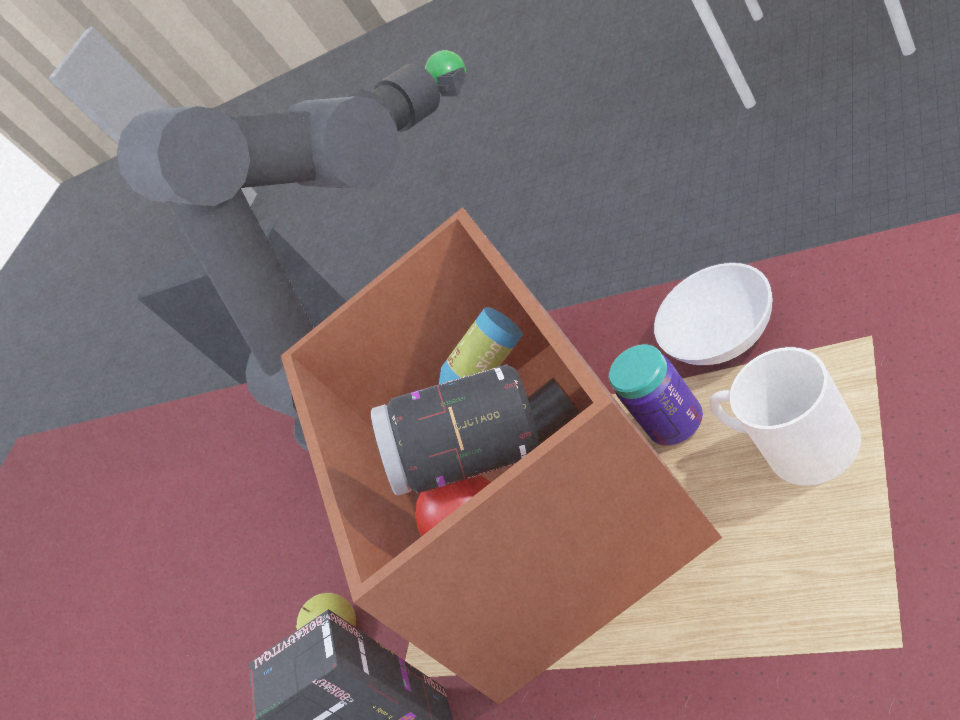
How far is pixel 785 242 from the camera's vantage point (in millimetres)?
2072

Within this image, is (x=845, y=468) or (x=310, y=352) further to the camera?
(x=310, y=352)

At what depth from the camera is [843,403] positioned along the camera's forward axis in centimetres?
82.6

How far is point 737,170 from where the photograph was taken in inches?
90.78

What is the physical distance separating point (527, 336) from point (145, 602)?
0.652 meters

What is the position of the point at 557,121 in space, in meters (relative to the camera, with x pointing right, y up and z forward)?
(0.236, 0.726, 2.913)

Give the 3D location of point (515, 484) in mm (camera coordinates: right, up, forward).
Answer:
(28, -98, 751)

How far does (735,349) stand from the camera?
3.110 ft

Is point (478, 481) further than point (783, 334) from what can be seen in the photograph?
No

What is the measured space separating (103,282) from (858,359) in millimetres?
3929

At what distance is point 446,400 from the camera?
2.663ft

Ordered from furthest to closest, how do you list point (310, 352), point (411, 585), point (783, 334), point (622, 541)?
point (310, 352)
point (783, 334)
point (622, 541)
point (411, 585)

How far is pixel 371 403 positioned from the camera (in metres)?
1.123

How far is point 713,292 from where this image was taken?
3.418 ft

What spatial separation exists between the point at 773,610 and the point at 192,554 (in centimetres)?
82.9

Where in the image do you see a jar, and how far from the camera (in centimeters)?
[455, 430], 80.1 centimeters

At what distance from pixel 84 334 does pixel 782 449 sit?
372.0 centimetres

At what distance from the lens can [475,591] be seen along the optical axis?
2.630 feet
